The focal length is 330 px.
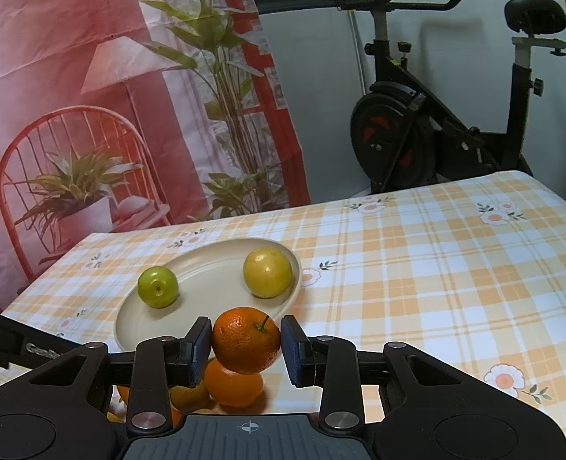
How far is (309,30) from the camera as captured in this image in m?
1.359

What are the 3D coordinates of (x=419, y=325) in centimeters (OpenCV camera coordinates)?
(10.9, 7.3, 23.4)

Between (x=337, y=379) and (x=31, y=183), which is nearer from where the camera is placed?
(x=337, y=379)

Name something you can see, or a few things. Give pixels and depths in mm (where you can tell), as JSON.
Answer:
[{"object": "big printed curtain", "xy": [85, 71], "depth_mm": 619}, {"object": "checked tablecloth", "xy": [438, 269], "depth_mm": 287}, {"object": "exercise bike", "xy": [451, 115]}, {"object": "stem", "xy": [262, 324], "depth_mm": 137}]

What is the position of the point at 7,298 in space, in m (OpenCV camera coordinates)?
(-0.661, 0.161, 0.574)

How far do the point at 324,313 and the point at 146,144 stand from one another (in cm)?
69.0

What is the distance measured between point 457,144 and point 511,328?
0.803 meters

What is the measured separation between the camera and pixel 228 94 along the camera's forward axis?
902mm

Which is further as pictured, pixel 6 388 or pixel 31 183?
pixel 31 183

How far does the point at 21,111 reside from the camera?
1.757ft

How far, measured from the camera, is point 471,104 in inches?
44.63

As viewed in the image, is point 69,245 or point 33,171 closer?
point 33,171

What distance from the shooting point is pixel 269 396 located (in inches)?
8.35

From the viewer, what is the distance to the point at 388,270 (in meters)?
0.307

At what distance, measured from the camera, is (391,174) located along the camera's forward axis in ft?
4.526

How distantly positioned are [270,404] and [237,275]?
174 mm

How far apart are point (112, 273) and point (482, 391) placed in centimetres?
50.6

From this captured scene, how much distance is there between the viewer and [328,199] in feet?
5.442
